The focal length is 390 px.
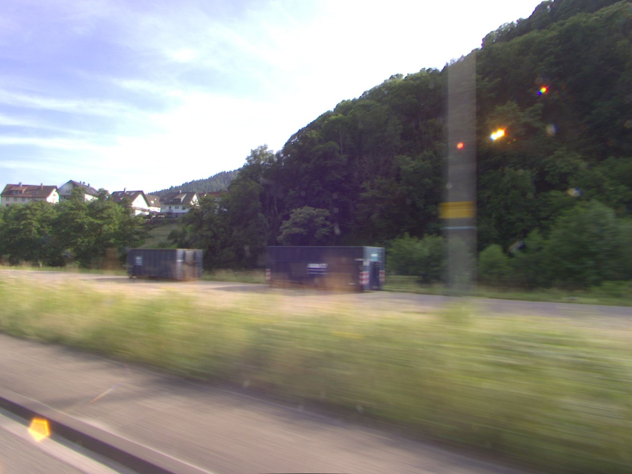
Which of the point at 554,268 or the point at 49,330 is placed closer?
the point at 49,330

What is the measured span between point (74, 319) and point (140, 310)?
1168 mm

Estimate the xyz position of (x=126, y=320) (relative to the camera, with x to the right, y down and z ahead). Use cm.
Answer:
(-264, 112, 532)

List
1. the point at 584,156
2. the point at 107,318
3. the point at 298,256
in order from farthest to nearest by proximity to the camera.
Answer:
the point at 584,156
the point at 298,256
the point at 107,318

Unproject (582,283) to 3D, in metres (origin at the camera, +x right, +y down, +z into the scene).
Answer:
(17.29, 2.92, 25.69)

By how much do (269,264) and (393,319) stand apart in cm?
1402

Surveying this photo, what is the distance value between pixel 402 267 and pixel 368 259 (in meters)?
13.5

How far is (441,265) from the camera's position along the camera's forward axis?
3362 centimetres

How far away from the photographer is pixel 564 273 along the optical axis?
26.7 m

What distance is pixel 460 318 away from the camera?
46.1 feet

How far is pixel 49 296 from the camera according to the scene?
6.86 meters

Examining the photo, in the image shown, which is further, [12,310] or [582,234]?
[582,234]

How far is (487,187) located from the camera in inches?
2763

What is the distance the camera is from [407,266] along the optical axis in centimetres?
3530

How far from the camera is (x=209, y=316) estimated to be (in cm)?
616

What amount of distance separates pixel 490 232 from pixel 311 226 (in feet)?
108

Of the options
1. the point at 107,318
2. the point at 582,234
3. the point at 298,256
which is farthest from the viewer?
the point at 582,234

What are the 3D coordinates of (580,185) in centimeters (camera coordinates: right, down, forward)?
(3964, -744, 5966)

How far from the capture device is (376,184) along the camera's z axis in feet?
248

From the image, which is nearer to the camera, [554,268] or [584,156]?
[554,268]

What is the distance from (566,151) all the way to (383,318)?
78.3 metres

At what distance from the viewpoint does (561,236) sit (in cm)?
2838

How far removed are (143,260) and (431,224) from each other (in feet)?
170
